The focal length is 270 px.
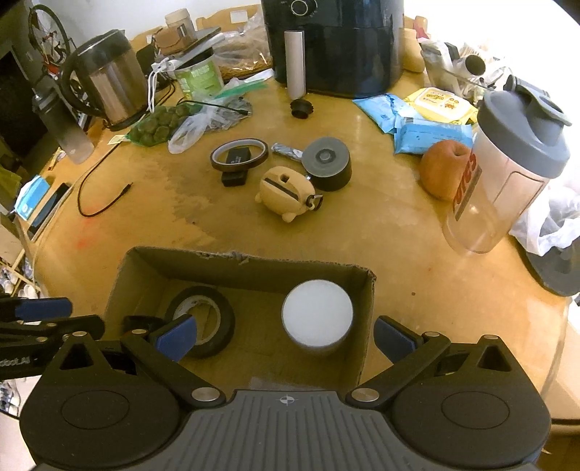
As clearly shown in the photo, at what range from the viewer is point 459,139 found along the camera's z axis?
30.7 cm

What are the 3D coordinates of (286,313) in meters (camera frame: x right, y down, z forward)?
(0.000, 0.045, 0.197)

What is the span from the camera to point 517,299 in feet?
0.741

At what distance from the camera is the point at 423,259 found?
27.2 cm

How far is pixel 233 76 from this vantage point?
0.562 m

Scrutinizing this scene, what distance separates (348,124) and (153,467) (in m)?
0.464

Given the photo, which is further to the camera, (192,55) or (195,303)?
(192,55)

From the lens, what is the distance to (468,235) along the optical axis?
0.785 ft

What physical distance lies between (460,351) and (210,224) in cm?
31.5

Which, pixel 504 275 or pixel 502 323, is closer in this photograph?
pixel 502 323

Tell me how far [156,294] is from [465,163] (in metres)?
0.386

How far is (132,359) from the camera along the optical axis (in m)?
0.069

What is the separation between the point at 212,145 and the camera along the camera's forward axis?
0.423m

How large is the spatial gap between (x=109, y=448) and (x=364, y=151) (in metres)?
0.409

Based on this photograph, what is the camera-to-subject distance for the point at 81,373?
4.9cm

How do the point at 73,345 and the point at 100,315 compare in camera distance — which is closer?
the point at 73,345

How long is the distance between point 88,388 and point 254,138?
1.412ft

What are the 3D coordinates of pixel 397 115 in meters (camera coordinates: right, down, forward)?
(0.172, -0.212, 0.360)

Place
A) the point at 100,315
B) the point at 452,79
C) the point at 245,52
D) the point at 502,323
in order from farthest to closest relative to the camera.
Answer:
the point at 245,52, the point at 452,79, the point at 100,315, the point at 502,323

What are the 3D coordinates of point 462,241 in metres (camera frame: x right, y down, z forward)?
(0.190, -0.012, 0.251)

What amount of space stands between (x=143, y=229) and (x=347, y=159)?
0.294 m

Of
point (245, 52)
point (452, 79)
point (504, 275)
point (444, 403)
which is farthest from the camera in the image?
point (245, 52)

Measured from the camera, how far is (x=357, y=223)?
1.008ft
